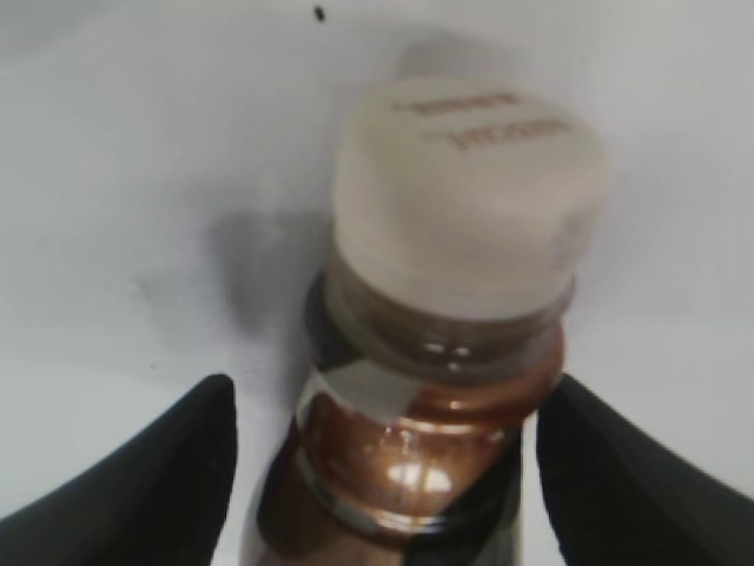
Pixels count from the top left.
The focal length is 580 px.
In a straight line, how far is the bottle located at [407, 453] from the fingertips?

45 mm

